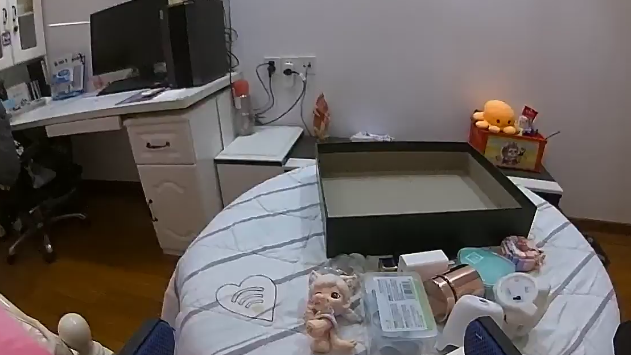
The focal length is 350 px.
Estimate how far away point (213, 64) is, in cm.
138.1
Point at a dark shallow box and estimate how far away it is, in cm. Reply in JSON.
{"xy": [388, 197], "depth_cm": 53.0}
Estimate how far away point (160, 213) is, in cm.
142.9
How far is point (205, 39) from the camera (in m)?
1.28
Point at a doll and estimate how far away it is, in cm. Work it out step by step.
Position in the image: (329, 289)
Endpoints: (329, 273), (329, 351)
Size in the image = 351 - 273 = 78 px
True size: about 7.4 cm
Depth = focal length * true size / size in the image = 350 * 7.4 / 78 = 33.2 cm
